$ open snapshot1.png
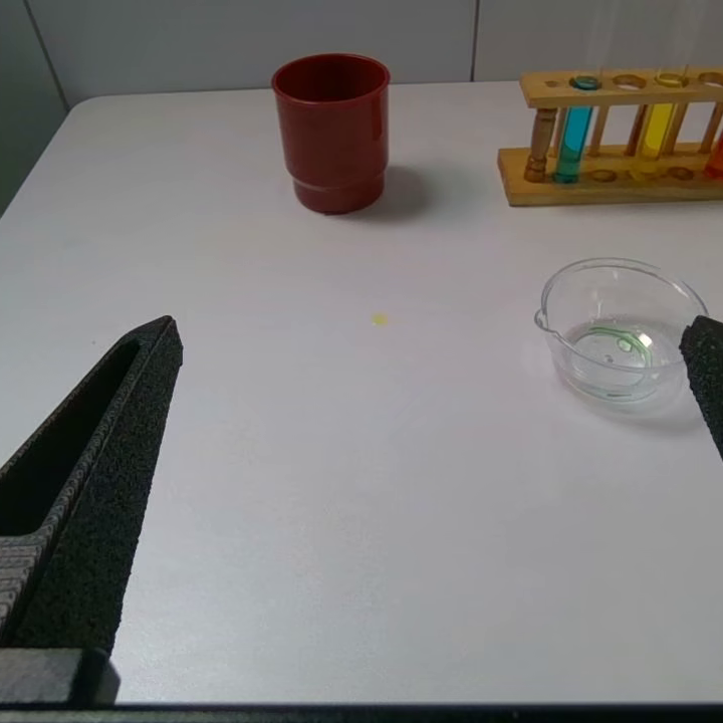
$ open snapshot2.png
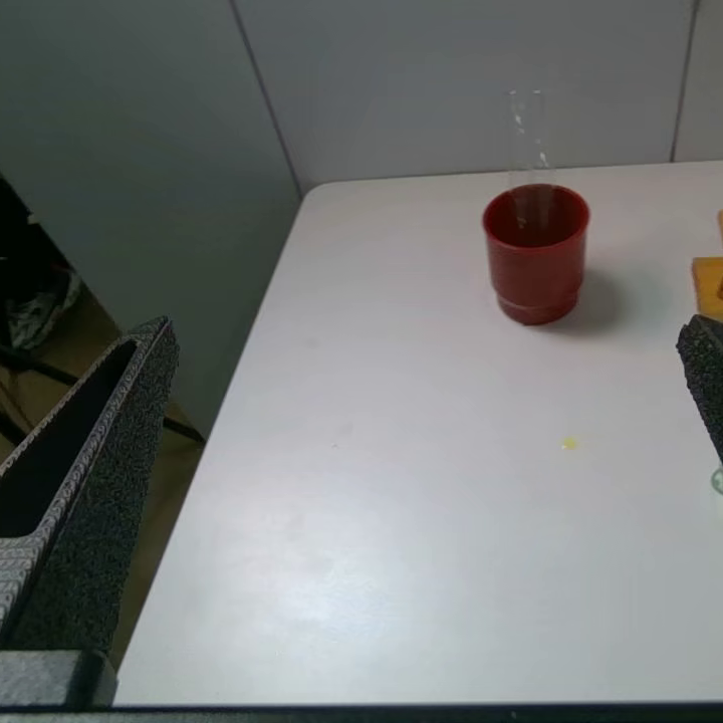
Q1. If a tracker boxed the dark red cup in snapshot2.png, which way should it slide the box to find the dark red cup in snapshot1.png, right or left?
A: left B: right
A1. A

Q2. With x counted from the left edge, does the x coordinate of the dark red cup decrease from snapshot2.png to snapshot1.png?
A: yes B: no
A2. A

